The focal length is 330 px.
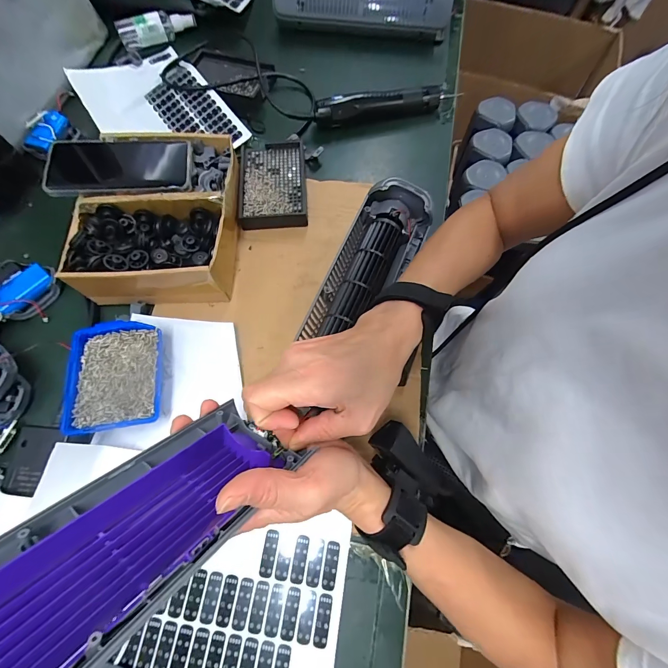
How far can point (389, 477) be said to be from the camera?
266mm

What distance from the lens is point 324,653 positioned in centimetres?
28.6

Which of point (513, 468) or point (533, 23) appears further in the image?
point (533, 23)

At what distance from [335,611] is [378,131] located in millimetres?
623

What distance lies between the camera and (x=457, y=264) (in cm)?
31.4

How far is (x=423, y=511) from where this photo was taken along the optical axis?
25.0 cm

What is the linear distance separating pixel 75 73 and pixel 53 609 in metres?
0.721

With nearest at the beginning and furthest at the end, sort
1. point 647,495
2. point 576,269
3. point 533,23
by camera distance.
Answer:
point 647,495 → point 576,269 → point 533,23

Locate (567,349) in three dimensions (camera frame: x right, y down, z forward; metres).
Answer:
(0.146, 0.010, 0.207)

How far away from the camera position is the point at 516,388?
0.784ft

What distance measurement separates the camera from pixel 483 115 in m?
0.666

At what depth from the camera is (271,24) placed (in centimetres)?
63.0

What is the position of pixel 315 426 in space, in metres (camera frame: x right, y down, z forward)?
(-0.013, 0.066, 0.237)

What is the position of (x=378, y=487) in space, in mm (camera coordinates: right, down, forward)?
(32, 112, 243)

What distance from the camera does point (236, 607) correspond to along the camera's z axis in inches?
11.82

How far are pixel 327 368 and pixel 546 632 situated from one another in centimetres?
23.5

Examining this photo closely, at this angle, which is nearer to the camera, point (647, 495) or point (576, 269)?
point (647, 495)

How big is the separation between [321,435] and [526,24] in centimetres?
145.8

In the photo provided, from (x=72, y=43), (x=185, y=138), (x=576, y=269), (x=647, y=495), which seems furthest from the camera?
(x=72, y=43)

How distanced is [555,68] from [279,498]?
1507 millimetres

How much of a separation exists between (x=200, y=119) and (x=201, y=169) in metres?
0.158

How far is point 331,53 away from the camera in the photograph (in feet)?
2.109
